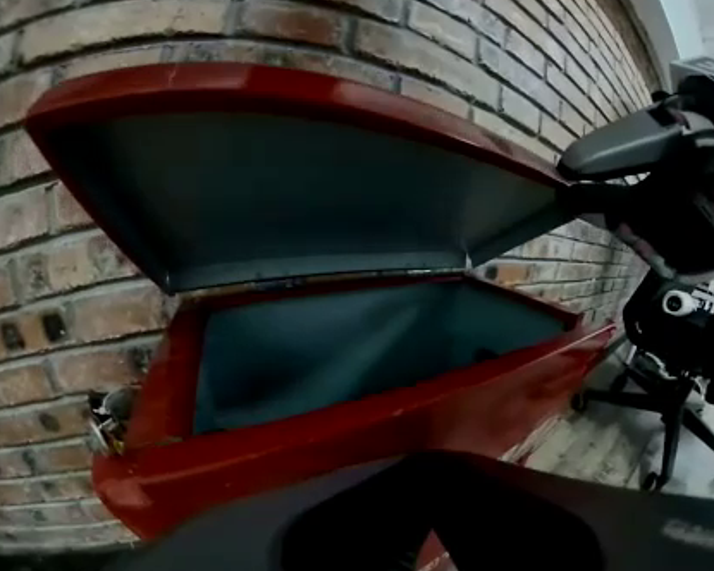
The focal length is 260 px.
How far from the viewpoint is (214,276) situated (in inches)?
9.31

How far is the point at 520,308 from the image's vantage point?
0.248m

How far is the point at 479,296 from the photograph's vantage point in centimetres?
30.7

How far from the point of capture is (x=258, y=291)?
244 mm

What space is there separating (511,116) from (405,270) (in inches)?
13.04

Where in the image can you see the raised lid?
[296,176]

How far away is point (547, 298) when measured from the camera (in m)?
0.536

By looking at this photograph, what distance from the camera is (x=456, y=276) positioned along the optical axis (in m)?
0.329

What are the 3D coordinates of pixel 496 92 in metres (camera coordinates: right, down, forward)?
(0.195, -0.314, 0.327)

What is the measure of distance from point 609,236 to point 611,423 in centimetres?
67.5

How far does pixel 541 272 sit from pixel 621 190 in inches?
18.46

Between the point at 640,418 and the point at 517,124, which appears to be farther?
the point at 640,418

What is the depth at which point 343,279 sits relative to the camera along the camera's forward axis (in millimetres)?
279

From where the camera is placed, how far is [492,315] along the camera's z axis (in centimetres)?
29.1

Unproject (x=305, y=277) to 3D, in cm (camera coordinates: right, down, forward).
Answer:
(-5.1, -0.8, 26.5)

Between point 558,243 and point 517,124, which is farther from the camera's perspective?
point 558,243

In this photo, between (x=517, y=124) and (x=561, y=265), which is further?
(x=561, y=265)

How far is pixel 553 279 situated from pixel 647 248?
51.6cm
